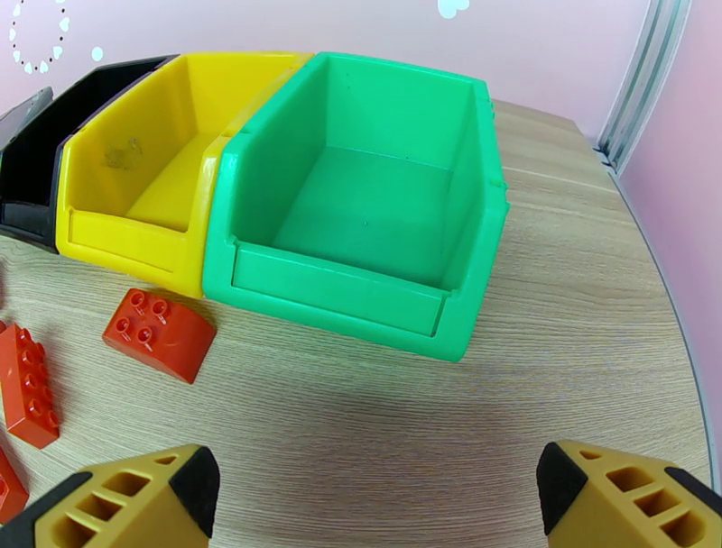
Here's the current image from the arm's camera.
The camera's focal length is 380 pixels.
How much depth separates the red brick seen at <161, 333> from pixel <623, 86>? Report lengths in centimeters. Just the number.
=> 17.4
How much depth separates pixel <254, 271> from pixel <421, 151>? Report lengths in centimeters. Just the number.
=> 11.6
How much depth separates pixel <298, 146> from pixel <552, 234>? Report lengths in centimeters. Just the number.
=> 3.6
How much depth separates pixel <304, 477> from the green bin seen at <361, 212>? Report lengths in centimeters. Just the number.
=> 9.6
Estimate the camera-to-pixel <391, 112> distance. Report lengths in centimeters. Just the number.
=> 25.1
